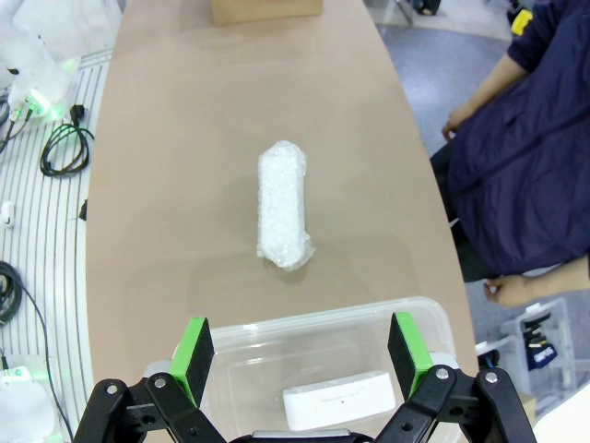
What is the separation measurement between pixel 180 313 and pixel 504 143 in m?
0.601

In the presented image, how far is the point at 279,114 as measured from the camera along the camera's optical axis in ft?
1.849

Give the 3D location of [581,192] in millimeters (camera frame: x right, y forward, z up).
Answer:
(427, 369, 53)

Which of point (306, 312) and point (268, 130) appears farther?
point (268, 130)

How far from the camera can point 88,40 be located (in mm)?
1536

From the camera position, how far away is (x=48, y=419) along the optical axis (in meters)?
0.471

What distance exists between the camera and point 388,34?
1878 mm

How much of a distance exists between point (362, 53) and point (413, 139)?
0.221 meters

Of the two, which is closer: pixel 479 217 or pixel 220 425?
pixel 220 425

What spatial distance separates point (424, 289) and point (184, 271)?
0.361 m

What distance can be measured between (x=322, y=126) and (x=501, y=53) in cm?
238.6

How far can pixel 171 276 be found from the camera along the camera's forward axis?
1.553ft

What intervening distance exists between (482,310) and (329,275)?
1222 millimetres

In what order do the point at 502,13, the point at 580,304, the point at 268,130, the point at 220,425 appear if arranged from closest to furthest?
the point at 220,425
the point at 268,130
the point at 580,304
the point at 502,13

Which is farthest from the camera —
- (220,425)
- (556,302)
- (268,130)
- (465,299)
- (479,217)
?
(556,302)

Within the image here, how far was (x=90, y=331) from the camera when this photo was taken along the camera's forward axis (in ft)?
1.443

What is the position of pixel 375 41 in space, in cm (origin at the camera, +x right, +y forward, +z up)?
(17.5, 63.7, 40.4)

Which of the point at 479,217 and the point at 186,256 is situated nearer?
the point at 186,256

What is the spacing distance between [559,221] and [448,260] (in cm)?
20.6

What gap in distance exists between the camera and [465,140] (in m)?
0.611

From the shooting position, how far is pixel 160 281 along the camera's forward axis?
47.0cm

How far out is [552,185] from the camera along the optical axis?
1.372 feet

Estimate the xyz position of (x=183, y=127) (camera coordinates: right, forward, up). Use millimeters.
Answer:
(-193, 549, 175)
